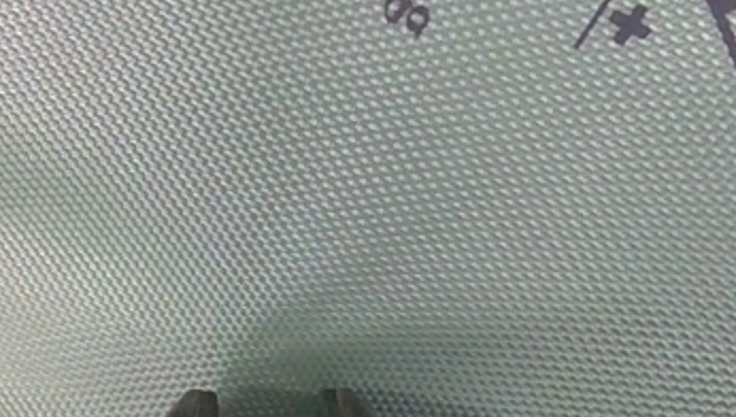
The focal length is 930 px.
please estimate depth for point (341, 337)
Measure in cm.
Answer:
Estimated at 13.0 cm.
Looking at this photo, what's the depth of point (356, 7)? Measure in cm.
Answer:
That's 11.5 cm.
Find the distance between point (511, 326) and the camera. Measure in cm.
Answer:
Somewhere near 12.3 cm.
